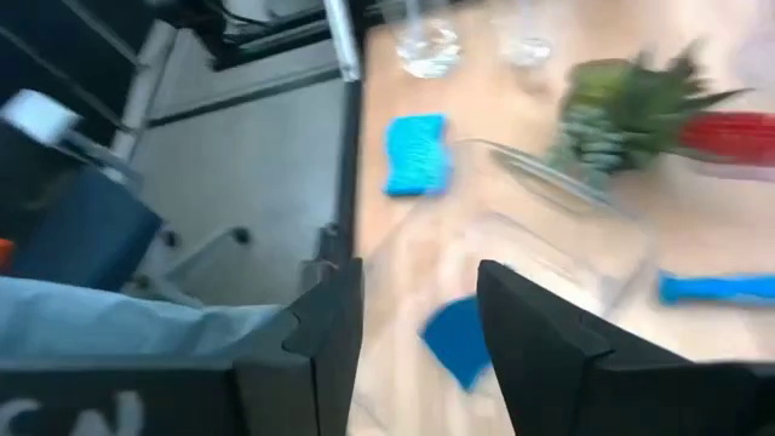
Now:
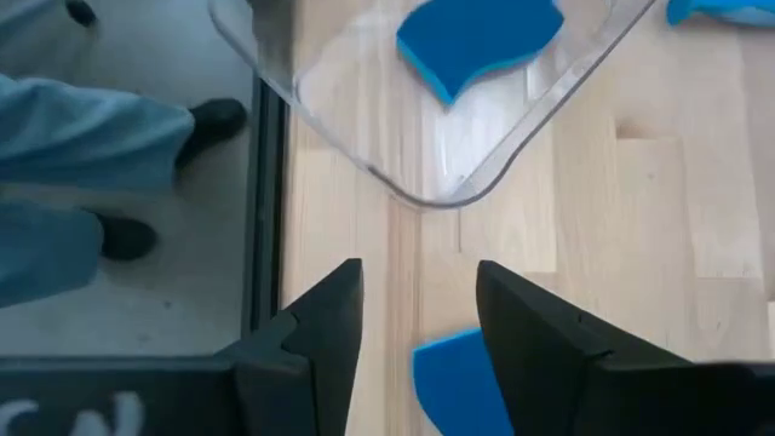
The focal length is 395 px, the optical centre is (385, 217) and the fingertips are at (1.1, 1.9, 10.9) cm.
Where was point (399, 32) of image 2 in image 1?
[422, 336]
